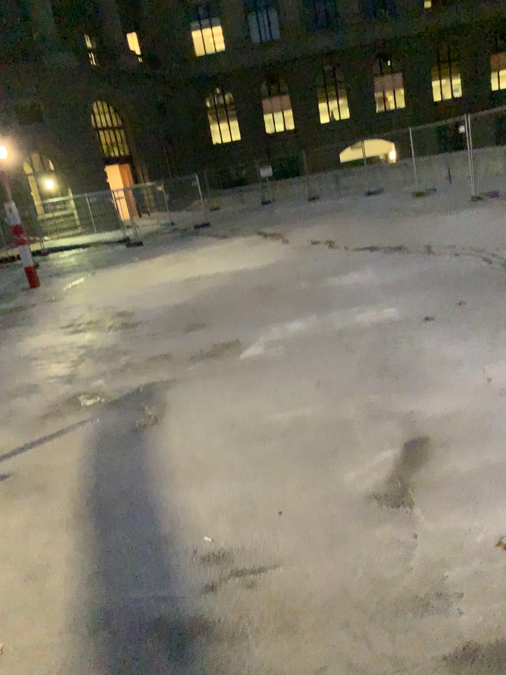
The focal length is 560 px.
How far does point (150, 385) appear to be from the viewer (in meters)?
4.97

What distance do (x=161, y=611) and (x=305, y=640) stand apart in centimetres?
64

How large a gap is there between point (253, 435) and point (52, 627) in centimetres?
168

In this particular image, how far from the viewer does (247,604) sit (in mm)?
2303

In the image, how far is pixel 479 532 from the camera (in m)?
2.42

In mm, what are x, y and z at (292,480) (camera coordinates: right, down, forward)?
(225, 826, 3098)

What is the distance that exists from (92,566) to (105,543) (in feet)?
0.53

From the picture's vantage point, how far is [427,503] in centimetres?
267

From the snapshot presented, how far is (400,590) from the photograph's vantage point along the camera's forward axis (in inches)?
87.5

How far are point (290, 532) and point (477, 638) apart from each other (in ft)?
3.05

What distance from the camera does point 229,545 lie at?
8.68ft

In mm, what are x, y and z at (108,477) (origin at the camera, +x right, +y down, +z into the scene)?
(-883, 904, 3451)

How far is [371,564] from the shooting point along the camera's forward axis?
7.80ft

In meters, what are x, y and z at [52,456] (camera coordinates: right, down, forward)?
(-1.37, 0.87, 3.88)

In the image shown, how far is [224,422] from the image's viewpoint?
3.98 m

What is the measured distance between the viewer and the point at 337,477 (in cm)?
305
